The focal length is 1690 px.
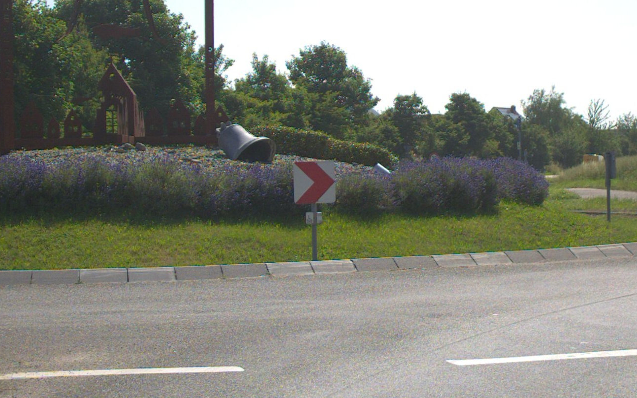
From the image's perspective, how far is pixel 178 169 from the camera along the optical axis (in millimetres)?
22369

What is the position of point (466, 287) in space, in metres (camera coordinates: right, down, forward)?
(1.45, 0.86, 16.51)

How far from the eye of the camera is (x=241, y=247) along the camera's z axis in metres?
20.8

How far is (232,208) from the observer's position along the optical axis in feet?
73.6

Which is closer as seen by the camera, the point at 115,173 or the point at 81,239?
the point at 81,239

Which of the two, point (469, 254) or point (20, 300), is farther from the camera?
point (469, 254)

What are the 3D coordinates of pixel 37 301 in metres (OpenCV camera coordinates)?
(-2.64, 0.96, 15.84)

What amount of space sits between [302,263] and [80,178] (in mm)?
4853

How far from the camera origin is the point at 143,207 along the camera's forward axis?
73.2ft

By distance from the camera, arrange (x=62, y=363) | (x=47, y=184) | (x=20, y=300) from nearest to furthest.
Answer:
(x=62, y=363) → (x=20, y=300) → (x=47, y=184)

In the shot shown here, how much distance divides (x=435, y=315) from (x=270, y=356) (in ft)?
8.61

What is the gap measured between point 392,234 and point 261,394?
11885 millimetres

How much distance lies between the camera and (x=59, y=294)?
53.6 feet

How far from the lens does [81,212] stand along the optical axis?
72.1ft

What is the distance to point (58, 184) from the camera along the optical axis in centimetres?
2228

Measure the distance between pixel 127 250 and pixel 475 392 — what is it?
35.1 feet

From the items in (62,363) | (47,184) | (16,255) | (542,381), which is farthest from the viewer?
(47,184)

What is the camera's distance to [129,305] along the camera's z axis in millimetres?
15298

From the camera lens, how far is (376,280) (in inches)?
683

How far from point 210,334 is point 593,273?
6.18 meters

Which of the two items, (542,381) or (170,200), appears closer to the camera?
(542,381)

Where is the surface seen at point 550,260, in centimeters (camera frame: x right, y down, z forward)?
(270, 72, 1962)

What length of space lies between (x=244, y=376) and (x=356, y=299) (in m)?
4.70
